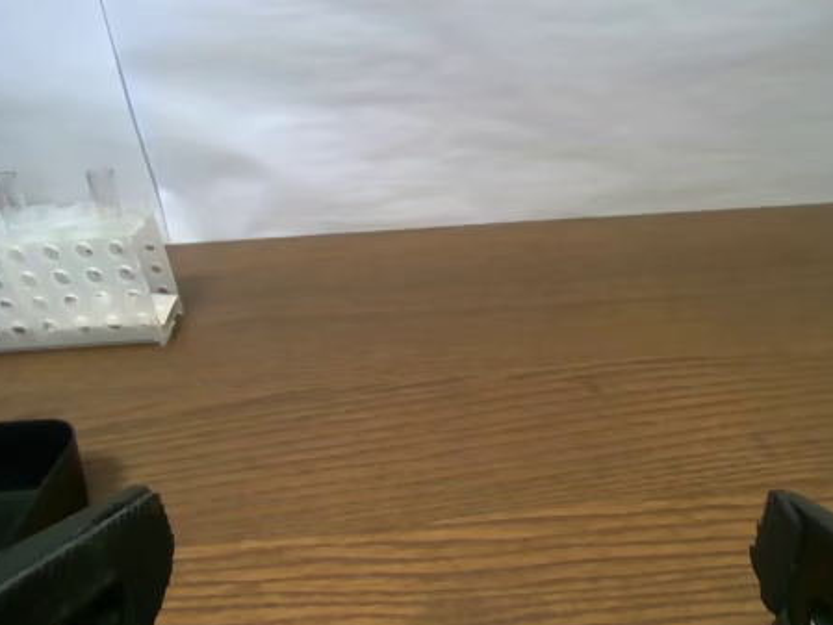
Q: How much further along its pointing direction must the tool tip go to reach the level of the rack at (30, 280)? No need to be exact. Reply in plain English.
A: About 11 inches, forward only.
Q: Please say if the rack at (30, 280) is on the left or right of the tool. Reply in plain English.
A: Going by the photo, left.
